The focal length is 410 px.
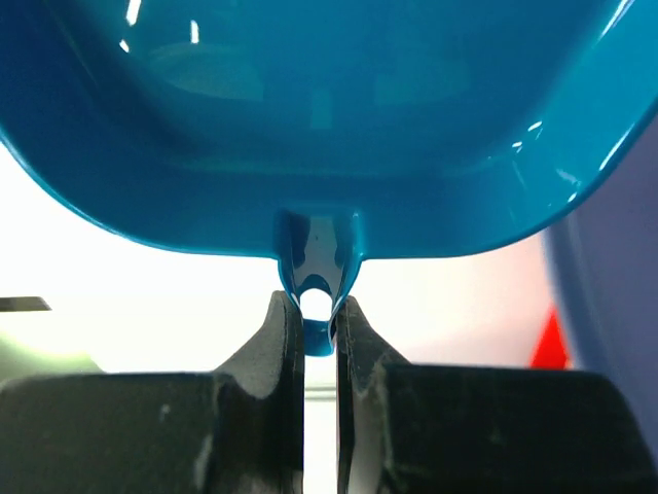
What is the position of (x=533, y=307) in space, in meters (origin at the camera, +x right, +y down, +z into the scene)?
(0.335, 0.095, 0.661)

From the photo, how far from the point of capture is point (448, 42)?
8.3cm

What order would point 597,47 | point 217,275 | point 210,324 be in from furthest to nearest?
point 210,324 > point 217,275 > point 597,47

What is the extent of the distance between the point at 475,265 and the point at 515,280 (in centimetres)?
7.5

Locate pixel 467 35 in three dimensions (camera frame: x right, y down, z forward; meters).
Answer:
(0.028, -0.044, 0.082)

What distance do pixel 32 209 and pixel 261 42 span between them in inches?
23.20

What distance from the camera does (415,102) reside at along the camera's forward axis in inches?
3.64

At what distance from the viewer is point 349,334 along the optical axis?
0.098 meters

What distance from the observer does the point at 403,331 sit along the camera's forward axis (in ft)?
2.396

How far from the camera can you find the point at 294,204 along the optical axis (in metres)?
0.104

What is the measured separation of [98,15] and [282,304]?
82 mm

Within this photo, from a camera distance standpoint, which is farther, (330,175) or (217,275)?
(217,275)

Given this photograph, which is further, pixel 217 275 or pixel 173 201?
pixel 217 275

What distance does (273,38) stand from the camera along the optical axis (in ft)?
0.280

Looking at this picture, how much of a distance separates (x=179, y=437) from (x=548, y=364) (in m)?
0.799

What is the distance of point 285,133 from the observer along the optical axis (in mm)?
100

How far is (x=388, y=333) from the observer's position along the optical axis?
2.413 feet
